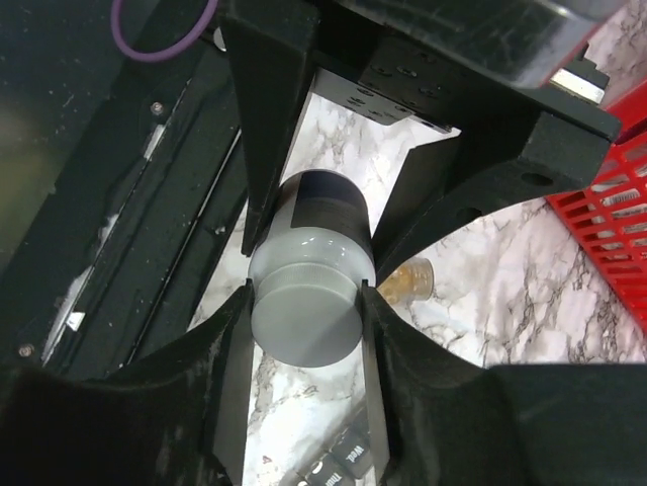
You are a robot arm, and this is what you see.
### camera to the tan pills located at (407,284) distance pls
Around 350 mm

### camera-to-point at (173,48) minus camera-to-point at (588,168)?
Around 251 mm

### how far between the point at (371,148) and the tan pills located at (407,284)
Around 148 mm

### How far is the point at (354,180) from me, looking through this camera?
Around 400 mm

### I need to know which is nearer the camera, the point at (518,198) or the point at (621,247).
The point at (518,198)

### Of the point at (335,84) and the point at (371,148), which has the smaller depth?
The point at (335,84)

